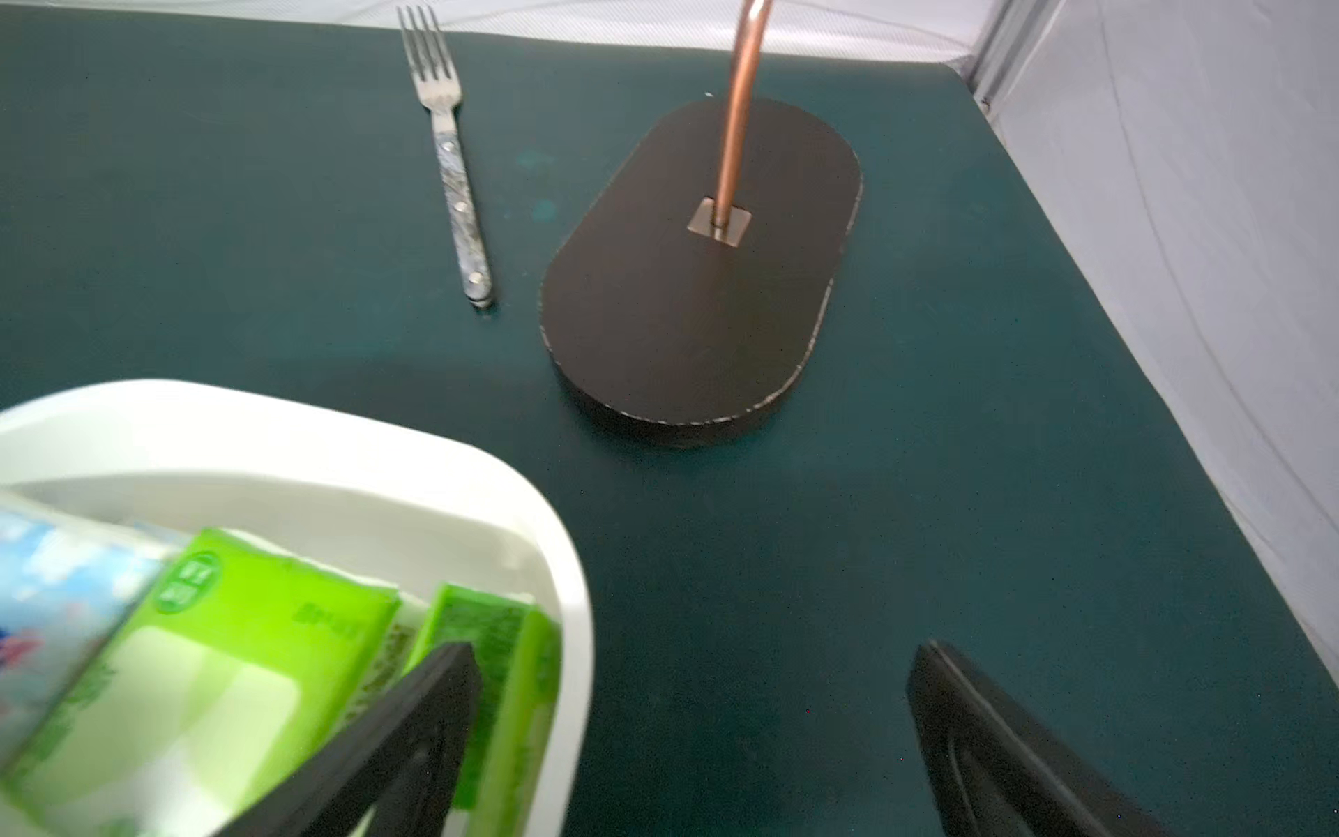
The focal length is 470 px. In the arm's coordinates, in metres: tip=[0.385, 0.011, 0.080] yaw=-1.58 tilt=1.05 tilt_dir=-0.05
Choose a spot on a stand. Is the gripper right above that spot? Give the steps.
Stand: pixel (694, 289)
Where the gripper would land: (672, 706)
Error right in the image ≈ 0.006 m
Error up in the image ≈ 0.158 m
Image right, in the arm's axes = (cos(yaw), sin(yaw)) = (cos(-1.58), sin(-1.58)) = (-0.009, -1.000)
Image up, in the arm's axes = (-sin(yaw), cos(yaw)) = (1.000, -0.009)
Move = error right * image right + error up * image up = 0.006 * (-0.009, -1.000) + 0.158 * (1.000, -0.009) = (0.158, -0.007) m
Target = tip + move = (0.385, 0.011) + (0.158, -0.007) = (0.543, 0.004) m
Distance to move = sqrt(0.158^2 + (-0.007)^2) = 0.158 m
Lined up (within 0.02 m)? 0.158 >= 0.02, so no
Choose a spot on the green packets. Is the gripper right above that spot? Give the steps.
Green packets: pixel (239, 653)
Where the gripper would land: (672, 706)
Error right in the image ≈ -0.098 m
Error up in the image ≈ 0.004 m
Image right, in the arm's axes = (cos(yaw), sin(yaw)) = (cos(-1.58), sin(-1.58)) = (-0.009, -1.000)
Image up, in the arm's axes = (-sin(yaw), cos(yaw)) = (1.000, -0.009)
Move = error right * image right + error up * image up = -0.098 * (-0.009, -1.000) + 0.004 * (1.000, -0.009) = (0.005, 0.098) m
Target = tip + move = (0.385, 0.011) + (0.005, 0.098) = (0.390, 0.109) m
Distance to move = sqrt(0.005^2 + 0.098^2) = 0.098 m
Lined up (within 0.02 m)? 0.098 >= 0.02, so no
